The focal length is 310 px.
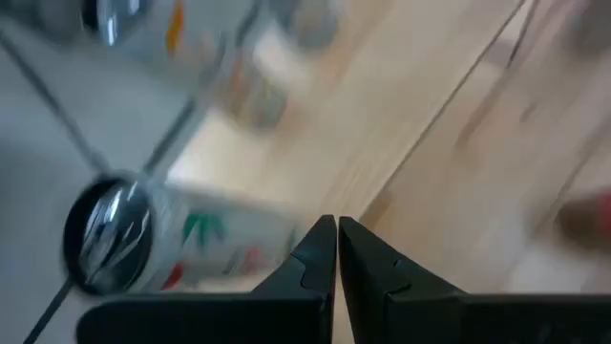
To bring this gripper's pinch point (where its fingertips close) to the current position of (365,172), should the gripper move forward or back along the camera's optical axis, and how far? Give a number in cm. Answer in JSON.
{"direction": "forward", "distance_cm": 14.4}

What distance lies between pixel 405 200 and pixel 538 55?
22.6 cm

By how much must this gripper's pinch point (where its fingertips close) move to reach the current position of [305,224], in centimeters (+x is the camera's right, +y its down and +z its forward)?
(-1.3, 2.3, 15.3)

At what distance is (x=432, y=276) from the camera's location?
0.209ft

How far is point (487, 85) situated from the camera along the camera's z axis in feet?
1.208

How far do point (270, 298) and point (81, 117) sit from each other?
2521 millimetres

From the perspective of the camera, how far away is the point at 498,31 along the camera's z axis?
23.6cm

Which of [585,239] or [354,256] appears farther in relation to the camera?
[585,239]

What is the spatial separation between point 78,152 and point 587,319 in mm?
2446

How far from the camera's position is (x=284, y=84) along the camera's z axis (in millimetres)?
298

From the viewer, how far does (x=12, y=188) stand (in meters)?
2.146

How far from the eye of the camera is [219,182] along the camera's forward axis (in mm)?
304

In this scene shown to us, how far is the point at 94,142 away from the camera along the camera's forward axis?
1919mm

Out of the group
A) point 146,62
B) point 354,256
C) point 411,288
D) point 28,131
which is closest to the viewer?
point 411,288

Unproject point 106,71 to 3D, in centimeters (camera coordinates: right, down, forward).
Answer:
(-133.1, -68.4, 202.2)

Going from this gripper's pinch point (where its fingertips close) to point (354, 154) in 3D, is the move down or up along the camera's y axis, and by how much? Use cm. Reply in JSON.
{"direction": "up", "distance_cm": 3.6}

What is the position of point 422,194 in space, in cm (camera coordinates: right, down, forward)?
(13.7, 2.3, 37.0)

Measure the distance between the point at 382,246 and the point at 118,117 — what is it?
7.174 ft

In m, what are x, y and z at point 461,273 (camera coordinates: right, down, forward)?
(0.168, 0.108, 0.338)

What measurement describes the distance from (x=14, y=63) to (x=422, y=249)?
3.421m

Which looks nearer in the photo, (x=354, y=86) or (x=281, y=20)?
(x=281, y=20)

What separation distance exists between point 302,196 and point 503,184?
0.765 ft

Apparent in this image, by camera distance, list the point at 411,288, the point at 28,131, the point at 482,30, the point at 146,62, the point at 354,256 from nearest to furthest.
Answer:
the point at 411,288 → the point at 354,256 → the point at 146,62 → the point at 482,30 → the point at 28,131

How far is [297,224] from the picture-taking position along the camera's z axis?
265 mm

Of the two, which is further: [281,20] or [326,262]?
[281,20]

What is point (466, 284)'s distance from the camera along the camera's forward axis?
0.334 meters

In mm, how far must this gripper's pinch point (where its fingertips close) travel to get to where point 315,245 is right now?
31
